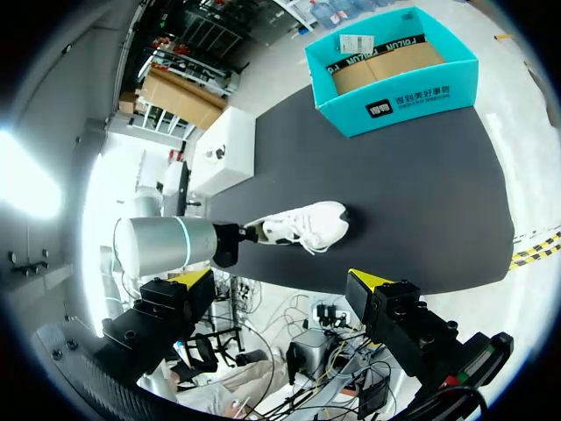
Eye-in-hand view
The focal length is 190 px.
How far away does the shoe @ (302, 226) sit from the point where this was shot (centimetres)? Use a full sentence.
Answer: The shoe @ (302, 226) appears at a camera distance of 41.8 centimetres.
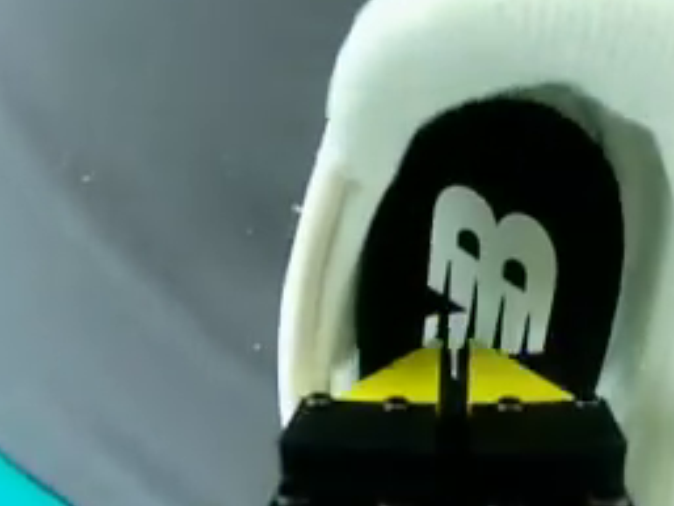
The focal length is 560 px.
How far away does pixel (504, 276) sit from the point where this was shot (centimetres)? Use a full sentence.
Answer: Pixel (504, 276) appears at a camera distance of 11.9 centimetres.
